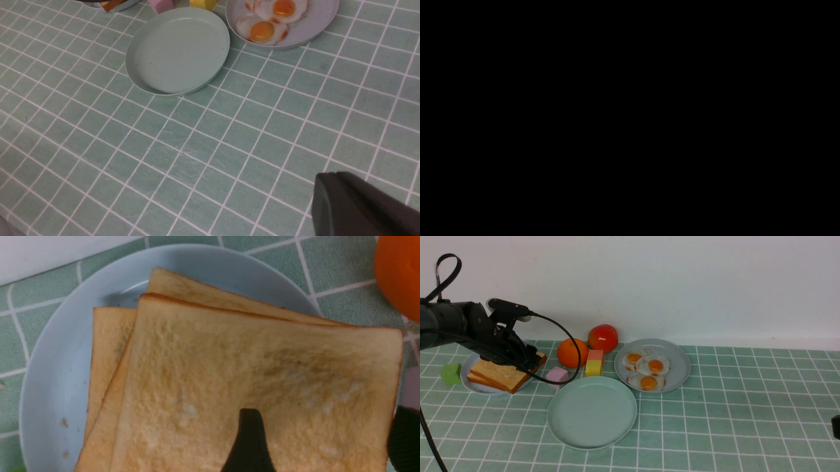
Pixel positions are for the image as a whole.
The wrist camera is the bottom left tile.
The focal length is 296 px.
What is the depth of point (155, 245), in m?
0.223
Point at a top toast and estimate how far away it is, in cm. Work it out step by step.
Pixel: (229, 360)
Edge pixels: (126, 381), (391, 420)
Size in the image = sqrt((391 - 126)^2 + (420 - 381)^2) = 268 px
True size: about 11.8 cm
Distance = focal length * true size / size in the image = 296 * 11.8 / 268 = 13.0 cm
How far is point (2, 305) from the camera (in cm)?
22.7
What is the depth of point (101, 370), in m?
0.177
